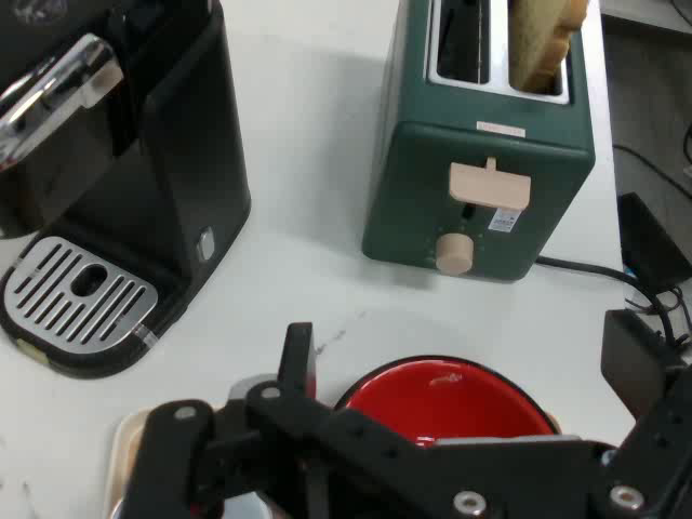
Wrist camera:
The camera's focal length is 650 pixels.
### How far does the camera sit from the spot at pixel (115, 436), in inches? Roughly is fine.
17 in.

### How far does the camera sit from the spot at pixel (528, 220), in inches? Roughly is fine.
18 in.

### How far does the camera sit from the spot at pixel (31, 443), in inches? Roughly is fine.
17 in.

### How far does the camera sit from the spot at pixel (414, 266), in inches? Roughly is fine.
21 in.

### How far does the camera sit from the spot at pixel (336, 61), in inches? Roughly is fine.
26 in.

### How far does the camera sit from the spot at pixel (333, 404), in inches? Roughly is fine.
18 in.

